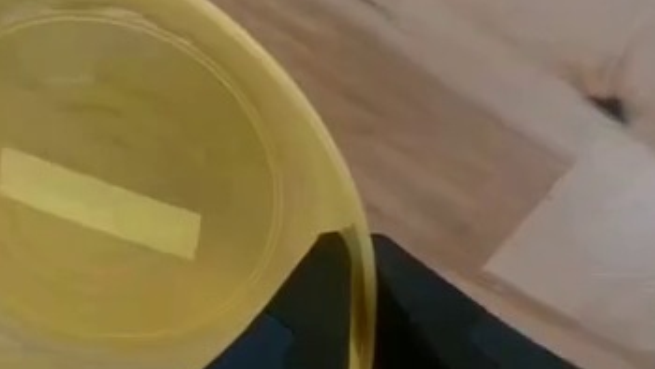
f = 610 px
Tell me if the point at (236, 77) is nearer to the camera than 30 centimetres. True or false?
true
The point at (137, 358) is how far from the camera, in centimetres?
14.4 centimetres from the camera.
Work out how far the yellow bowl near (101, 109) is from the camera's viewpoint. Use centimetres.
Roughly 12.5 centimetres from the viewpoint.
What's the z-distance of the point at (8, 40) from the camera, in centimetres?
11.8 centimetres, roughly.
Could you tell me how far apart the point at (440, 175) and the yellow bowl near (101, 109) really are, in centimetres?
Roughly 7.5 centimetres.
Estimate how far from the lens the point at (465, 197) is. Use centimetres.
I'd say 14.0 centimetres.
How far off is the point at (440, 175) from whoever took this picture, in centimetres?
The depth is 13.7 centimetres.
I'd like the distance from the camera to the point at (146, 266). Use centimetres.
Around 14.0 centimetres.
